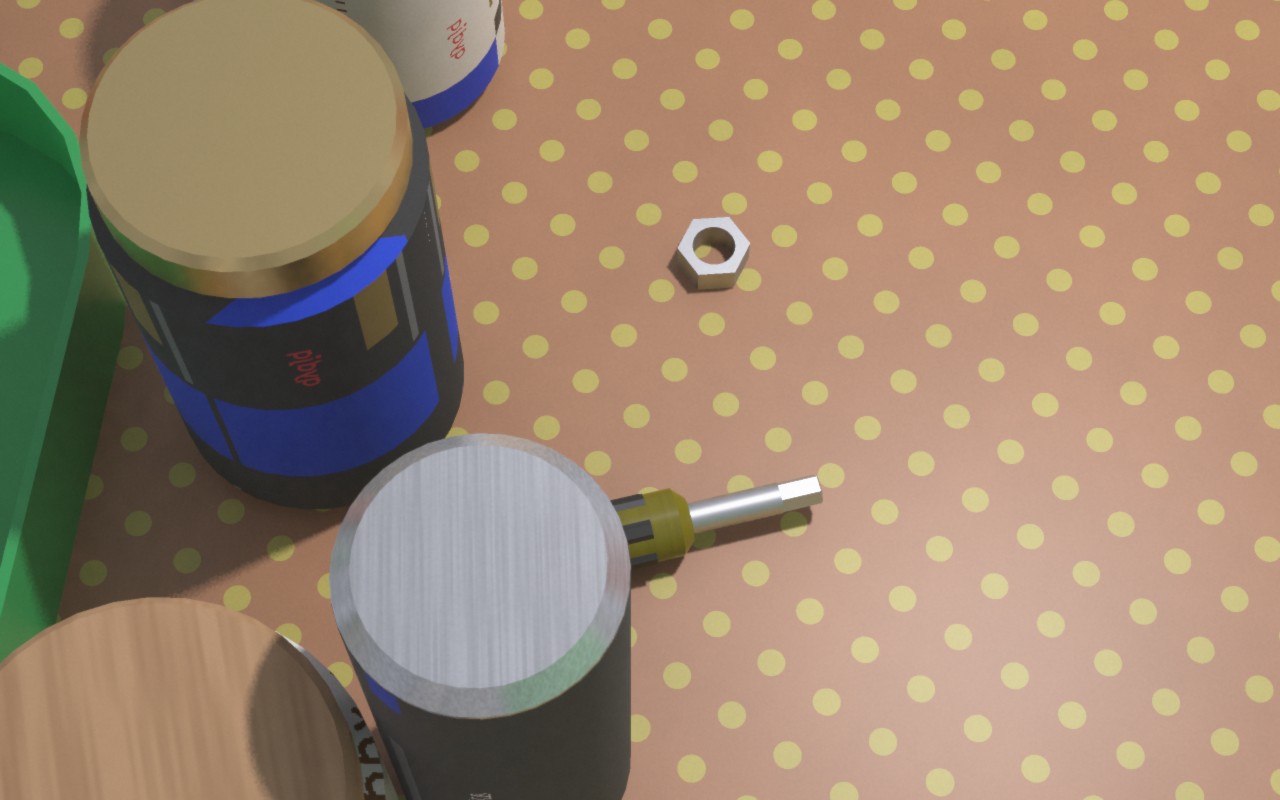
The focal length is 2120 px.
Query: Range to the nut @ (713,234)?
Options: 89.6 cm | 33.1 cm | 20.1 cm | 54.4 cm
Result: 54.4 cm
Query: Point (390,441): how much farther than point (337,264)?
Options: 12.5 cm | 4.5 cm | 2.7 cm | 7.5 cm
Result: 7.5 cm
Query: Guess how far the jar @ (277,242) is from the lens.
Options: 40.6 cm | 70.1 cm
Result: 40.6 cm
Query: The can @ (490,622) and point (1013,158): which of them is farther from the lens?
Options: the can @ (490,622) | point (1013,158)
Result: point (1013,158)
Query: Point (367,465) closer than point (171,603)?
Options: Yes | No
Result: No
Query: How far do you reckon the nut @ (713,234) is from the jar @ (277,242)?
Options: 6.6 cm | 16.4 cm | 25.9 cm | 10.4 cm
Result: 16.4 cm
Query: The can @ (490,622) is how far from point (1013,158)?
Options: 25.2 cm | 6.5 cm | 16.0 cm | 10.2 cm
Result: 25.2 cm
